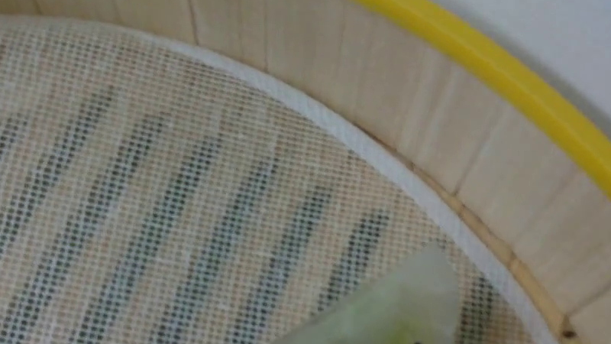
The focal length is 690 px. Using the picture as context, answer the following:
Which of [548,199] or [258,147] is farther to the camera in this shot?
[258,147]

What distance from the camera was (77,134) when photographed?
149 mm

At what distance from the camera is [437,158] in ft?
0.457

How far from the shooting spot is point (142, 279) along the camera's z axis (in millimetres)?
140

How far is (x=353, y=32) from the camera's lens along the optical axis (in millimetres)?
135

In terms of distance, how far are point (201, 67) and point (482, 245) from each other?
0.071 m

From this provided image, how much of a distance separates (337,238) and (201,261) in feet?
0.094

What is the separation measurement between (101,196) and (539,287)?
0.091m

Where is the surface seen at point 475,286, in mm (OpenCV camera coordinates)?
(34, 23, 138)

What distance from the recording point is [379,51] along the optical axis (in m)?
0.134

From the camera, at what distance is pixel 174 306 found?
0.452 feet

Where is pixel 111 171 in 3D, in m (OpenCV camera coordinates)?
(-0.041, 0.000, 0.147)

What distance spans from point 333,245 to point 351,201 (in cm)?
1.0

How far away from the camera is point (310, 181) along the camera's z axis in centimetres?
14.7

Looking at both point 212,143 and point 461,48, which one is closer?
point 461,48

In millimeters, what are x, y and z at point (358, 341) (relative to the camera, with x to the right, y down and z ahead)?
(10, 32, 130)

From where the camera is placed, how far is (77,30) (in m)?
0.154

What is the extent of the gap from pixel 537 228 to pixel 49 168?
0.100 meters

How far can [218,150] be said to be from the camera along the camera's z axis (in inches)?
5.90

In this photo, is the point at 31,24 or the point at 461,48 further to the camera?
the point at 31,24

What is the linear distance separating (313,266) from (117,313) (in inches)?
1.60
